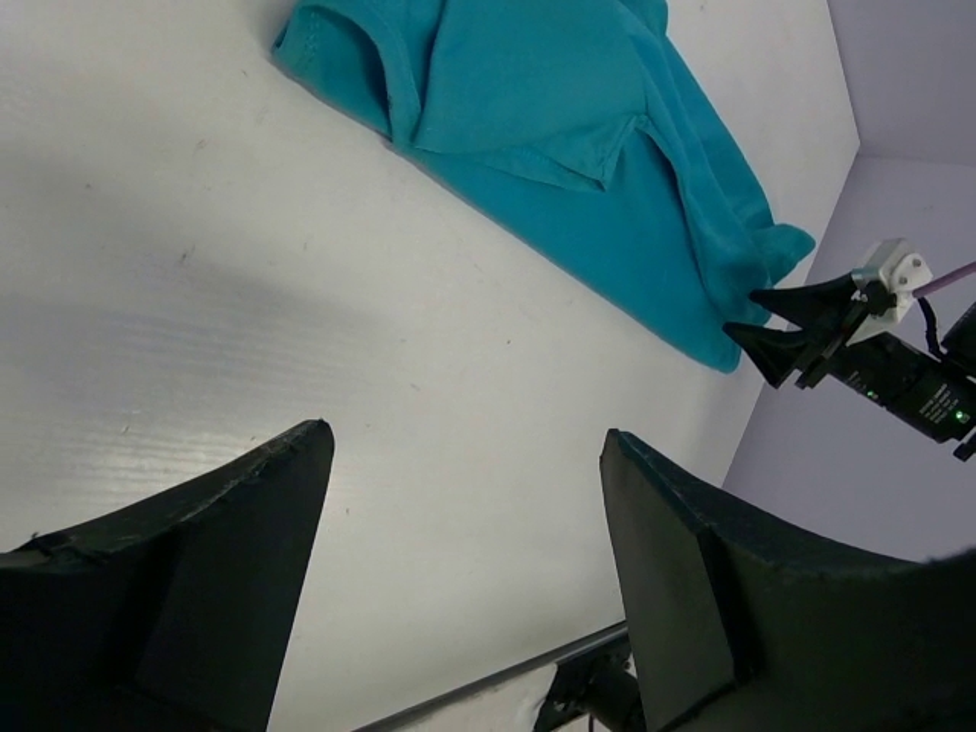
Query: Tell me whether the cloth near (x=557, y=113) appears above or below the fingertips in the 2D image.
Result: above
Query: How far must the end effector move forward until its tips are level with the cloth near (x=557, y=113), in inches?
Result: 8.2 in
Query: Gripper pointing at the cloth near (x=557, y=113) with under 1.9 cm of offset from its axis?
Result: no
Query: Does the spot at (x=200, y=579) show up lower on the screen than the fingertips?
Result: yes
